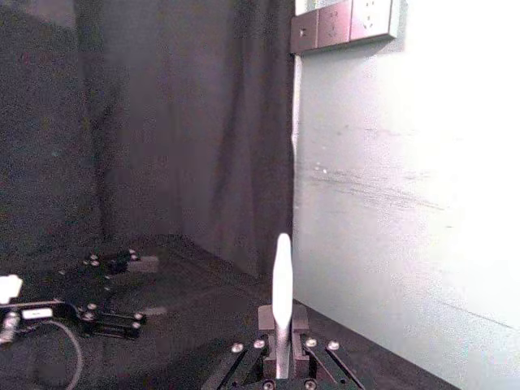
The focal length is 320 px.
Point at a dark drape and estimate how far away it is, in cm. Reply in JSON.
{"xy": [188, 77], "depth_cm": 76.7}
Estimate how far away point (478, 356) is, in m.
0.612
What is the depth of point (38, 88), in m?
0.619
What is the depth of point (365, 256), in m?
0.769
